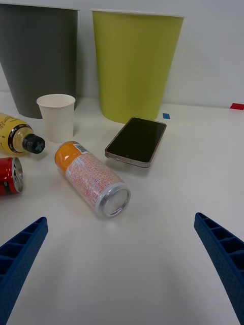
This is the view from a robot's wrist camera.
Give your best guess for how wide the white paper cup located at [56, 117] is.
59 millimeters.

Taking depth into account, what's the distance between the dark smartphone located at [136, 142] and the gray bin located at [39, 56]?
278 millimeters.

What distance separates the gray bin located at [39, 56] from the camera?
414 millimeters.

